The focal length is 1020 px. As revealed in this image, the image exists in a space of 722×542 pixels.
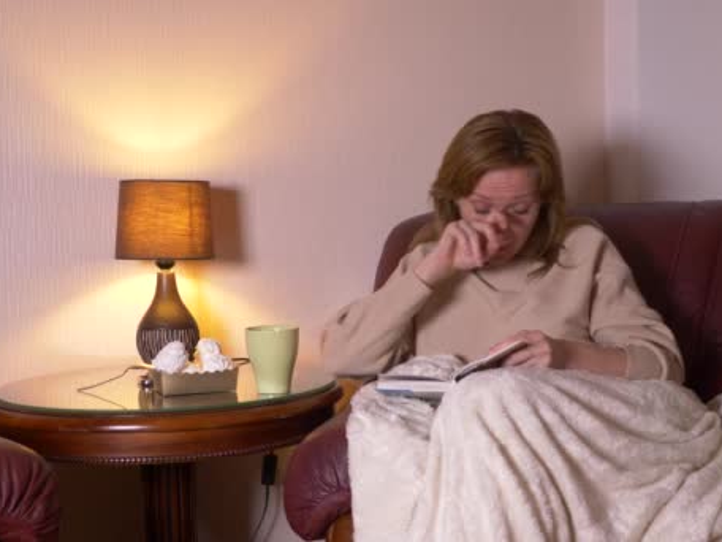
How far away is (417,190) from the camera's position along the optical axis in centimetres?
251

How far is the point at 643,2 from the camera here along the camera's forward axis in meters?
2.49

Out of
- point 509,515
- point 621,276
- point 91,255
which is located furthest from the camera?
point 91,255

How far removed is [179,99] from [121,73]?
0.14 metres

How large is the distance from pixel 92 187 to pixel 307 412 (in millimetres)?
714

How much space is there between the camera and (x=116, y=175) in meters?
2.20

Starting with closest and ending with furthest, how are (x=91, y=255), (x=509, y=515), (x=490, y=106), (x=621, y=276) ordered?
(x=509, y=515), (x=621, y=276), (x=91, y=255), (x=490, y=106)

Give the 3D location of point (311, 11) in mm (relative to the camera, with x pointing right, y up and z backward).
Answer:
(-115, 598, -2369)

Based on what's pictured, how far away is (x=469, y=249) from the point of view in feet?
5.86

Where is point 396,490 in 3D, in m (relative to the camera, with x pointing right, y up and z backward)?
(0.05, -0.30, -1.40)

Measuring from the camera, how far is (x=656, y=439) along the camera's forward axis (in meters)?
1.43

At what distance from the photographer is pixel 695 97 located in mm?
2505

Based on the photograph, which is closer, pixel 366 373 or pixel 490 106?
pixel 366 373

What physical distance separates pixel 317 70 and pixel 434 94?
1.02 ft

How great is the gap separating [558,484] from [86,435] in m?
0.81

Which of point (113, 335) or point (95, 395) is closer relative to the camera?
point (95, 395)

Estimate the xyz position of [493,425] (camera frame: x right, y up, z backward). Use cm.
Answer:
(17, -20, -132)

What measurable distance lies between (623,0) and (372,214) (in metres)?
0.85

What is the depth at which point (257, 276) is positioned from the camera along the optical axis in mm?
2345

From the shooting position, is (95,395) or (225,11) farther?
(225,11)

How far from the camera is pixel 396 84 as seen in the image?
8.08 ft

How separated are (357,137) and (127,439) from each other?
3.31 feet

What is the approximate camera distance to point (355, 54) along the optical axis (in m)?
2.42
